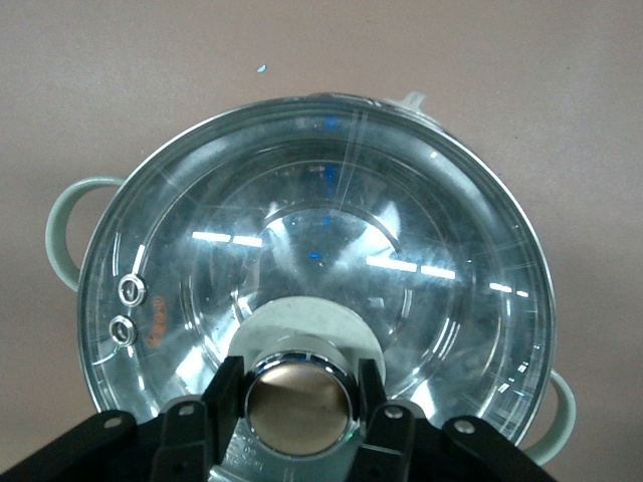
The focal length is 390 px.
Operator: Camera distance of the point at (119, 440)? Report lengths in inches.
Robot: About 4.0 inches.
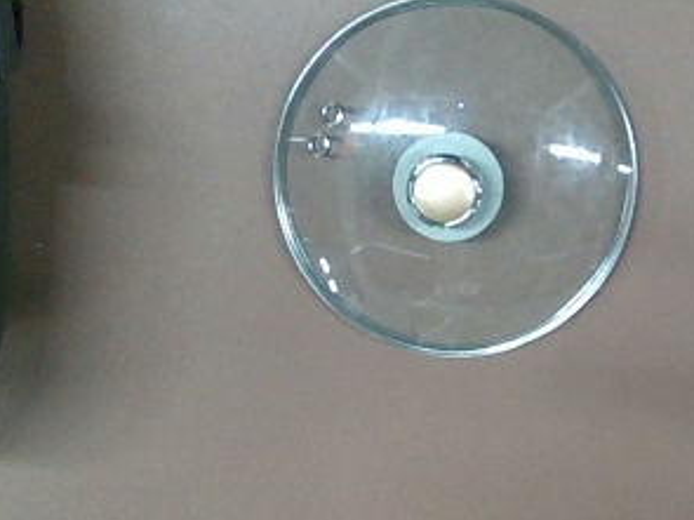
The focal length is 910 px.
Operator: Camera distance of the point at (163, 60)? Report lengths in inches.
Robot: About 24.8 inches.
